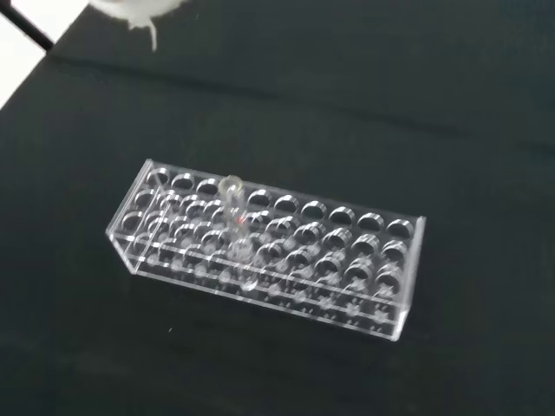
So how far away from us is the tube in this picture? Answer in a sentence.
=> The depth is 38.2 centimetres.
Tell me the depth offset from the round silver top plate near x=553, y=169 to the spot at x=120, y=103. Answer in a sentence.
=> There isn't a round silver top plate in this view.
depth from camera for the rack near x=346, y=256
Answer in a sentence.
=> It's 45.3 centimetres away.
